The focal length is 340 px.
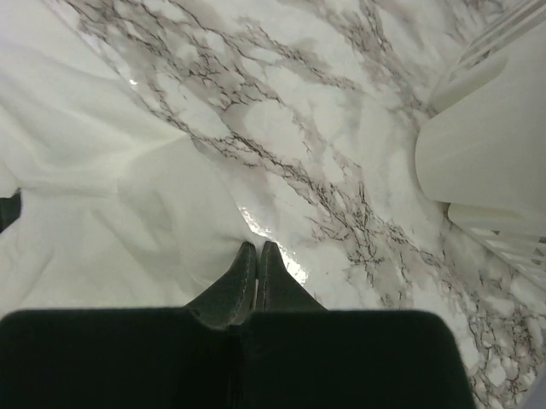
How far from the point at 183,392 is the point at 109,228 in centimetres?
23.4

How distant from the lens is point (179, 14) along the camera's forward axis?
0.278 m

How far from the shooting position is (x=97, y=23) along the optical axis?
26.2cm

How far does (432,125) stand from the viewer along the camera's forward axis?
0.963ft

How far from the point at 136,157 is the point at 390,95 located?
0.790 feet

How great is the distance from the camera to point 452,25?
34.7 cm

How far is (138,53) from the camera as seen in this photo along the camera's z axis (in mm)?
269

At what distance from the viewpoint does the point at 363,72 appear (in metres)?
0.319

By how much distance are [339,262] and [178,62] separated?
223mm

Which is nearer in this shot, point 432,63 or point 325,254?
point 325,254

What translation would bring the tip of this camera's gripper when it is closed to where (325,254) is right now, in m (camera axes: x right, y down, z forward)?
(0.051, 0.024, 0.155)

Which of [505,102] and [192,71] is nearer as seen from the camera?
[505,102]

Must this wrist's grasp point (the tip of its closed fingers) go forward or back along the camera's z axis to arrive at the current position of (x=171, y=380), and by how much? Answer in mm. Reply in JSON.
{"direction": "back", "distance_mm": 114}

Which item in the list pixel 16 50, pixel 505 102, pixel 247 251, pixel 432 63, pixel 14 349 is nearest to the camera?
pixel 14 349

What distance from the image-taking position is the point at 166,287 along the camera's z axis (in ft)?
0.807

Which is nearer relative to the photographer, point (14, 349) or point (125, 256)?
point (14, 349)

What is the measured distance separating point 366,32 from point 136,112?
8.93 inches

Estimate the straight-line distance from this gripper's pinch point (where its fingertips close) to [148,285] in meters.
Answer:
0.138

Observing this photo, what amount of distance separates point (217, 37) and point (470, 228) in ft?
0.934

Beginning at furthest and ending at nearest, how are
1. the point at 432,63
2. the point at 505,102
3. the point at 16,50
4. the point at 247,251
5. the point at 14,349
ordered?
the point at 432,63
the point at 16,50
the point at 505,102
the point at 247,251
the point at 14,349

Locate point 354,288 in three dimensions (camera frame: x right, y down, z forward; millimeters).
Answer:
(73, 76, 310)

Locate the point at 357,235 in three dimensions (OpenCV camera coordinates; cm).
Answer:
(7.7, 2.7, 31.2)

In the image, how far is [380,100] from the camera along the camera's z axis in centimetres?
32.3

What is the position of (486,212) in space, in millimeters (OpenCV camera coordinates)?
(168, 5, 263)

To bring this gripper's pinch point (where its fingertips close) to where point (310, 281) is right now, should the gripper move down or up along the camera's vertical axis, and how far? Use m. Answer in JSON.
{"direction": "down", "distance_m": 0.048}

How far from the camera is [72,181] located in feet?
0.797

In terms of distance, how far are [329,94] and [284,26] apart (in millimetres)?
73
